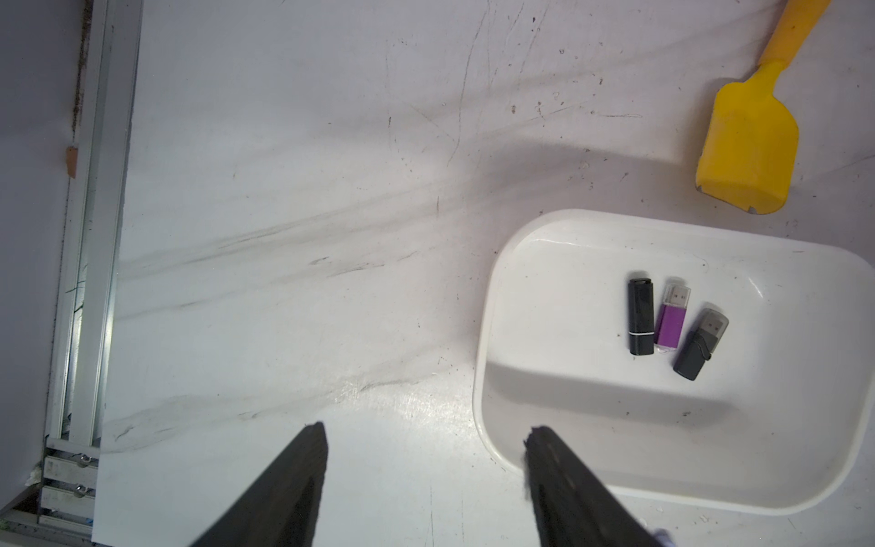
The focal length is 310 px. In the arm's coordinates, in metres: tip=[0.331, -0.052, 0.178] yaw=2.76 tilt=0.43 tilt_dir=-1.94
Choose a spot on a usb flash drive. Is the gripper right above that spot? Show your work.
Usb flash drive: pixel (703, 338)
Spot straight below the gripper: (432, 325)
Error right in the image ≈ 0.213 m
Error up in the image ≈ -0.008 m
Image right, in the arm's axes = (cos(yaw), sin(yaw)) = (cos(2.76), sin(2.76)) = (-0.928, 0.372)
Image up, in the arm's axes = (-sin(yaw), cos(yaw)) = (-0.372, -0.928)
Move = error right × image right + error up × image up = 0.213 × (-0.928, 0.372) + (-0.008) × (-0.372, -0.928) = (-0.195, 0.087) m
Goal = tip + move = (0.331, -0.052) + (-0.195, 0.087) = (0.136, 0.035) m
Distance to move = √((-0.195)² + 0.087²) = 0.214 m
Lined up (within 0.02 m)? 0.214 ≥ 0.02, so no
